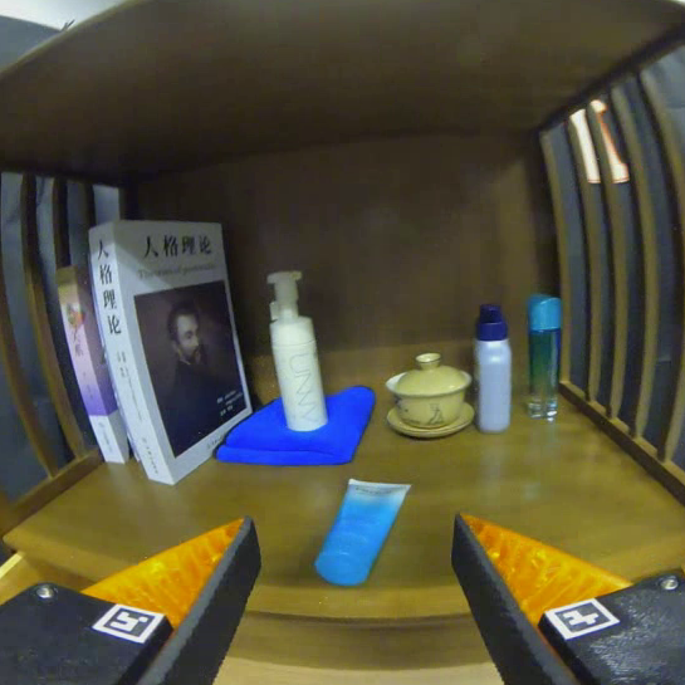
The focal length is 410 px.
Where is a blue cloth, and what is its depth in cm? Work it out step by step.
Location: (264, 443)
Edge pixels: (222, 445), (367, 422)
Span in the image = sqrt((367 - 222)**2 + (445 - 422)**2) = 147 px
Physical span ~ 14.9 cm
Distance = focal length * physical span / span in the image = 410 * 14.9 / 147 = 41.6 cm
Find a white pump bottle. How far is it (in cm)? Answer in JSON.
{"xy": [292, 326], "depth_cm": 39.8}
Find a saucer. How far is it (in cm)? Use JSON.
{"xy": [404, 426], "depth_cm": 39.1}
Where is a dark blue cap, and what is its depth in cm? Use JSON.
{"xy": [493, 326], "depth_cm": 35.9}
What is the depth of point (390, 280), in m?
0.48
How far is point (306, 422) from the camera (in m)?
0.41
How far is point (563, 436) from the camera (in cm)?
34.8
